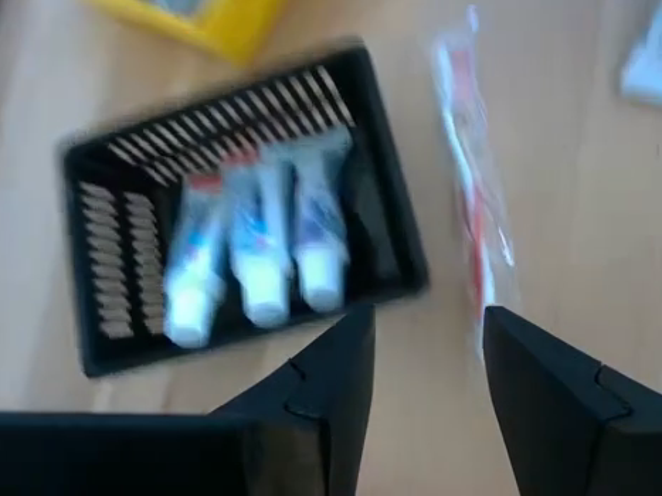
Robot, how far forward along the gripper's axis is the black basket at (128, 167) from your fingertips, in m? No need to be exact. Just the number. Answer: 0.14
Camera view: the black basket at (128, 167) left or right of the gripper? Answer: left
